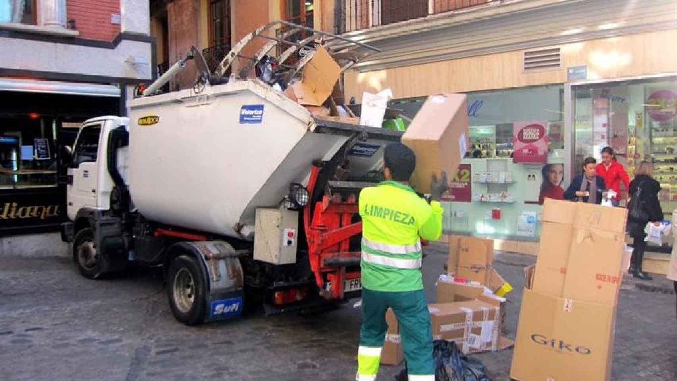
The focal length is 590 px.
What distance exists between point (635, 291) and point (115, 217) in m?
6.65

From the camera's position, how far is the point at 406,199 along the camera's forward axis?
3.52 metres

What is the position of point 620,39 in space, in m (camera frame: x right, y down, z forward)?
(4.00, -2.14, 8.37)

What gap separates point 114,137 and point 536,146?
21.0 ft

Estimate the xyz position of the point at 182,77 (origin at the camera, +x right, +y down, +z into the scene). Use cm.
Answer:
(-415, -301, 1573)

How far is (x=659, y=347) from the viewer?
5.23 metres

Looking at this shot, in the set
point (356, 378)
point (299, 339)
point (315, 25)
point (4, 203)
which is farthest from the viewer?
point (315, 25)

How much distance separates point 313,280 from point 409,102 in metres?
6.58

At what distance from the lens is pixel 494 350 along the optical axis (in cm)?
501

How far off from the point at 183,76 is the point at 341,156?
38.6ft

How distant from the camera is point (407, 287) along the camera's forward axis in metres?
3.54

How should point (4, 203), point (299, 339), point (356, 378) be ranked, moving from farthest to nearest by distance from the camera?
point (4, 203) > point (299, 339) > point (356, 378)

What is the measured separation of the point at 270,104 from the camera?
489 centimetres

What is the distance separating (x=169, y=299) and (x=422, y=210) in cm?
351

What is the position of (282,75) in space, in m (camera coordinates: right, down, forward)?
(-0.55, -1.13, 5.79)

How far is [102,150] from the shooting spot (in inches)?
305

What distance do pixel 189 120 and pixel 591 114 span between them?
20.7 ft

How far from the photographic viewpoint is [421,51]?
10.8 meters

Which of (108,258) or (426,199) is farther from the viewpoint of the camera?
(108,258)

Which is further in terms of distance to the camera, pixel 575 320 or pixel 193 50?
pixel 193 50

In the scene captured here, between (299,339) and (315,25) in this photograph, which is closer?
(299,339)

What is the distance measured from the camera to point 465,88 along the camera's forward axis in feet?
33.6

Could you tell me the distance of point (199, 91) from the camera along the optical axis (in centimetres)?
565
